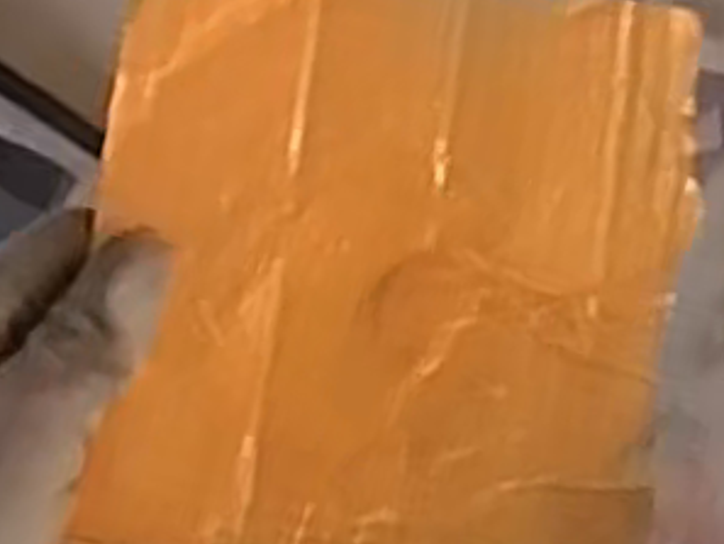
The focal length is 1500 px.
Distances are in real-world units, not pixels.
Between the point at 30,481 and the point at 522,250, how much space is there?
0.440 ft

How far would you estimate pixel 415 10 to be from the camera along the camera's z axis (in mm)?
401

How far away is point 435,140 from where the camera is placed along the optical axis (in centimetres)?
39.9

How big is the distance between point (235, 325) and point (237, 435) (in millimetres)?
28

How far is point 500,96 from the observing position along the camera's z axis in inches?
15.76

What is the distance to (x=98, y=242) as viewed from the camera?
392mm

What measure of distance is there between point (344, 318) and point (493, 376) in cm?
4.2

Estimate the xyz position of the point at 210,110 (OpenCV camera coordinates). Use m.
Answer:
(-0.038, -0.042, 0.396)

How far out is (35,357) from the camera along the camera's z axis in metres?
0.365

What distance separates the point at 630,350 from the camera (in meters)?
0.400

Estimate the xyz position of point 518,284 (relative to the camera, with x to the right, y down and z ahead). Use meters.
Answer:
(0.041, 0.003, 0.396)

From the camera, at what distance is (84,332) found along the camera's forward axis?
1.213ft

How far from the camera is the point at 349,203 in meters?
0.397

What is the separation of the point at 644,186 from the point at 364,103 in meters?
0.078

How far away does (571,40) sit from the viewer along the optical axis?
0.401 m

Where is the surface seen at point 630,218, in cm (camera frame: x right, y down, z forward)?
(7.2, -1.4, 39.7)

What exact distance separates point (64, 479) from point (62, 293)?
0.046 meters
